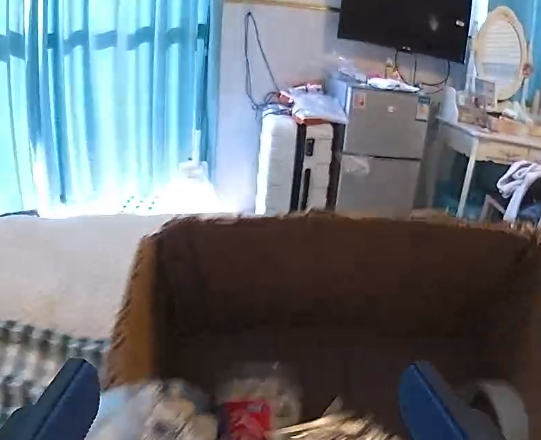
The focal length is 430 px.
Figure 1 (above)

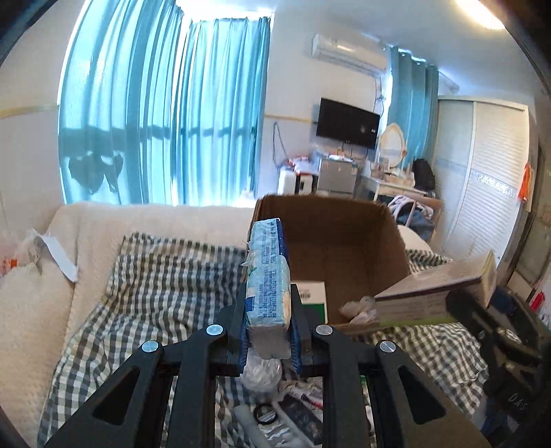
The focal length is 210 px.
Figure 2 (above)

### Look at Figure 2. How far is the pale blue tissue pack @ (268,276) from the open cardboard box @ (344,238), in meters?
0.40 meters.

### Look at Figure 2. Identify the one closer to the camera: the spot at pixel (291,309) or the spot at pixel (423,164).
The spot at pixel (291,309).

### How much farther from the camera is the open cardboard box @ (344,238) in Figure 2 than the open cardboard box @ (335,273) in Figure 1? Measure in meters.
0.18 meters.

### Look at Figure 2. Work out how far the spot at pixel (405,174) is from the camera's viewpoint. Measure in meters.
2.03 meters.

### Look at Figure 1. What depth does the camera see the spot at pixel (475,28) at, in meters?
1.97 meters.

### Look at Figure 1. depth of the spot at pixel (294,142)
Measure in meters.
1.72 meters.

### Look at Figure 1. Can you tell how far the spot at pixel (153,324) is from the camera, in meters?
0.25 meters.

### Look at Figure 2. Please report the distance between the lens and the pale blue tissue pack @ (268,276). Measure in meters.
0.10 meters.

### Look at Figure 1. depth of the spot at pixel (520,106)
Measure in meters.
2.00 meters.

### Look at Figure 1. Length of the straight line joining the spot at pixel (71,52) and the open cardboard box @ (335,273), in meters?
2.09 meters.

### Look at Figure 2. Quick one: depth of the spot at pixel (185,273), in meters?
0.40 meters.

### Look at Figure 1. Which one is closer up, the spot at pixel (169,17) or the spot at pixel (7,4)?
The spot at pixel (7,4).

